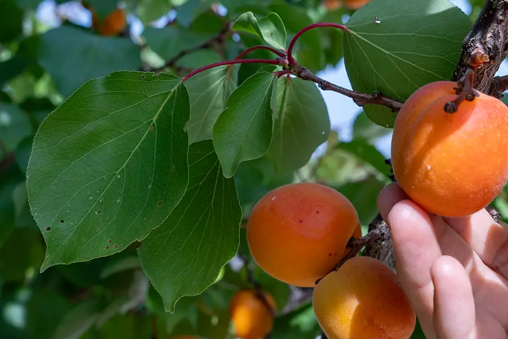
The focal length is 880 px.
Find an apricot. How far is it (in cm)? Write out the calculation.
Position in the image: (452, 150)
Edge pixels: (434, 83), (471, 214)
Apparent size = sqrt((471 - 434)^2 + (214 - 83)^2) = 136 px
Actual size: about 4.8 cm
Distance from the camera = focal length * actual size / apparent size = 880 * 4.8 / 136 = 31.1 cm
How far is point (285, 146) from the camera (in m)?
0.416
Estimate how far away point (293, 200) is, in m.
0.382
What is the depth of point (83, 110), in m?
0.343
